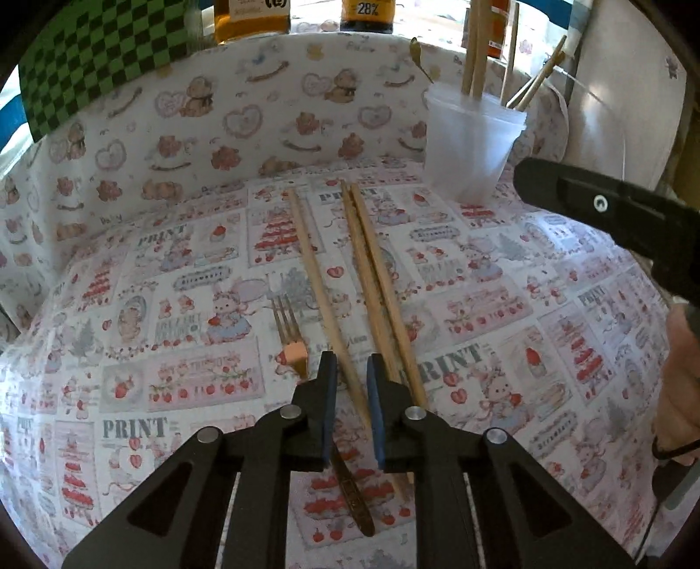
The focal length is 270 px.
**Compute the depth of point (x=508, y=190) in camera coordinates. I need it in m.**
The camera sees point (x=508, y=190) at a depth of 0.262m.

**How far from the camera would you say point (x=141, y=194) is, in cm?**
Relative to the camera, point (x=141, y=194) sits at a depth of 19.9cm.

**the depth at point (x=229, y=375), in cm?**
Looking through the camera, point (x=229, y=375) is about 12.5cm away.

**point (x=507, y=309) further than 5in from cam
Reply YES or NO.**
YES

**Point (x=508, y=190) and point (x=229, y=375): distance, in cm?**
The real-world distance between point (x=508, y=190) and point (x=229, y=375) is approximately 33.0cm.

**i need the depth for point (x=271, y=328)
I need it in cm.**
The z-distance from the camera to point (x=271, y=328) is 14.4cm.

